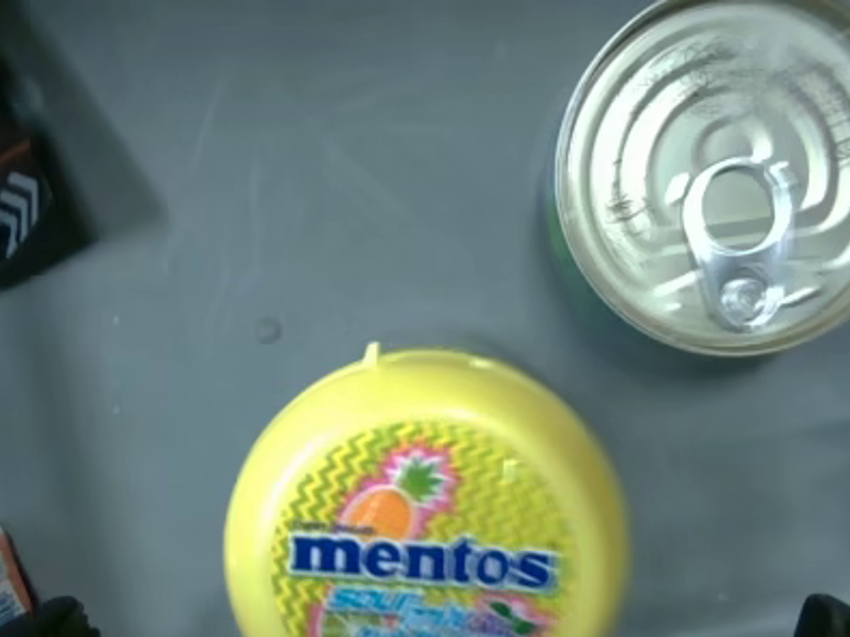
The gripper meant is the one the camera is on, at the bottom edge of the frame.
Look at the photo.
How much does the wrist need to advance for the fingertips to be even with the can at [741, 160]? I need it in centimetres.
~7.3 cm
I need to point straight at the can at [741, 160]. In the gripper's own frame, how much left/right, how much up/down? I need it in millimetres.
60 mm right / 52 mm up
